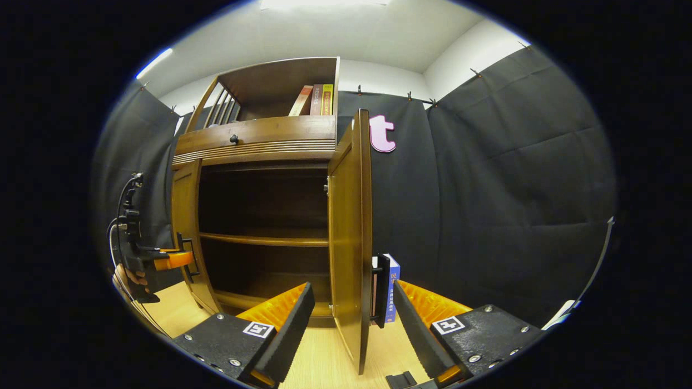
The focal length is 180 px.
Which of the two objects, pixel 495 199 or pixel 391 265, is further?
pixel 495 199

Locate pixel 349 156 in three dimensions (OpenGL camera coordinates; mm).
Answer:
(5, 57, -230)

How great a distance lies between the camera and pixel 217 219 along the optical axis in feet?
2.414

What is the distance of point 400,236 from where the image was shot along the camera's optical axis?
97.9 centimetres

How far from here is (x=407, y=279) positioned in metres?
0.944

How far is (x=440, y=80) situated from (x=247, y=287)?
9.453 feet

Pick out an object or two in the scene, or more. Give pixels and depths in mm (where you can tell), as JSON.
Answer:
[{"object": "bare shelf", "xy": [261, 239], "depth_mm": 446}, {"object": "light wooden floor", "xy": [322, 357]}, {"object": "brown wooden shoe cabinet", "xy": [256, 143], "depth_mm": 454}, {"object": "drawer knob", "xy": [233, 139], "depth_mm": 425}]

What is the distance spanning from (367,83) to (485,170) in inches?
73.37

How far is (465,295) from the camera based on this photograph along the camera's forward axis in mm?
666

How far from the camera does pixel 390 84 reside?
6.101 feet

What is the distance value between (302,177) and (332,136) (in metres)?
0.327

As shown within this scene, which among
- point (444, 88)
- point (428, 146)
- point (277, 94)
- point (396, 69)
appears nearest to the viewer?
point (277, 94)

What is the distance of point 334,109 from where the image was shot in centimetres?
51.9

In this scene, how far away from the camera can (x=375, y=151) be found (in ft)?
3.443

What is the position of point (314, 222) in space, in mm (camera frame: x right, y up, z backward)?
(-151, -153, -836)

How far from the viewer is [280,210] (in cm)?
82.0

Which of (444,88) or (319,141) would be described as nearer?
(319,141)

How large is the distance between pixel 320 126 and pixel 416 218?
807 mm
